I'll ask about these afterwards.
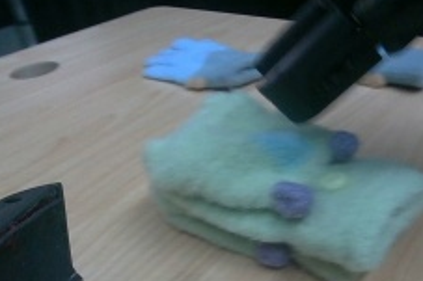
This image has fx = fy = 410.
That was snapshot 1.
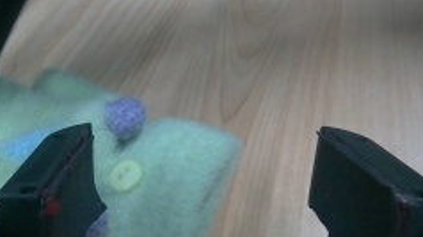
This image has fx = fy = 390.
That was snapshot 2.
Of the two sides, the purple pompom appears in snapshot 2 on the left.
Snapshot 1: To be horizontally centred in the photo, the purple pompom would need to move left.
